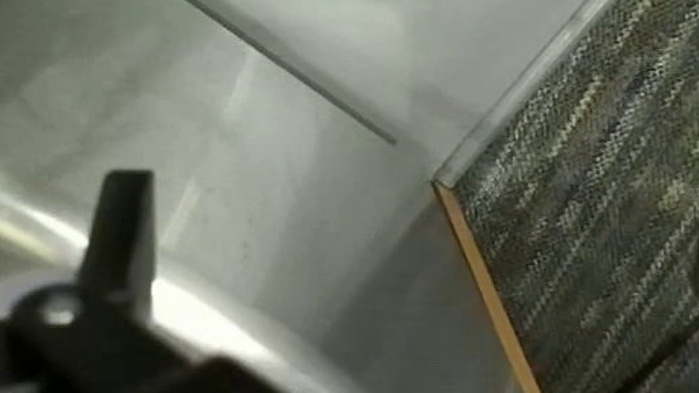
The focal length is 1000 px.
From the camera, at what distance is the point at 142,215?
0.475 feet

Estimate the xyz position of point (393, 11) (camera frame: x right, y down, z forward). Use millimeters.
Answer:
(49, -210, 1125)

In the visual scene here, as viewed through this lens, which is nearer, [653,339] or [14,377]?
[14,377]

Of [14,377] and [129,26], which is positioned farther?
[129,26]

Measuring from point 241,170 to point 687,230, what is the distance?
70.3cm

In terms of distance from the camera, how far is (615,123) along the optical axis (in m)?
1.21

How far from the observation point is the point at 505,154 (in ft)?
3.98

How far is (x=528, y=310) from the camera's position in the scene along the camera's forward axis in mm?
1301

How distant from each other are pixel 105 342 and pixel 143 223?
0.03 m

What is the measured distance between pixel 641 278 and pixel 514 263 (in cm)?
16.2

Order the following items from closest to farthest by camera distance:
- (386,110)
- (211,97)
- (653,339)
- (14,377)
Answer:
(14,377) → (211,97) → (386,110) → (653,339)

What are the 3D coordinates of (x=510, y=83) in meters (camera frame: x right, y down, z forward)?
(0.185, -0.132, 1.177)

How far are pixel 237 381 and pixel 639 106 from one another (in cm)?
117.1

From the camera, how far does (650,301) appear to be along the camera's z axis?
4.317 feet

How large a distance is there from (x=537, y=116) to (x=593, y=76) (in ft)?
0.25

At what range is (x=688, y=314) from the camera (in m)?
1.33

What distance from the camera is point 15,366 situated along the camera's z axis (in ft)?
0.37

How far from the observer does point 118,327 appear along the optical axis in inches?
4.50

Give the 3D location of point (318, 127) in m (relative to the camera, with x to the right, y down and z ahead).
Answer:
(-0.033, -0.073, 1.048)

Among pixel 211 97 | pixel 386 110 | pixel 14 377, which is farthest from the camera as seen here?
pixel 386 110

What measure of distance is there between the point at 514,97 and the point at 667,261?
0.30 meters

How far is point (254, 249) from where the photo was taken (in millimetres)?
677
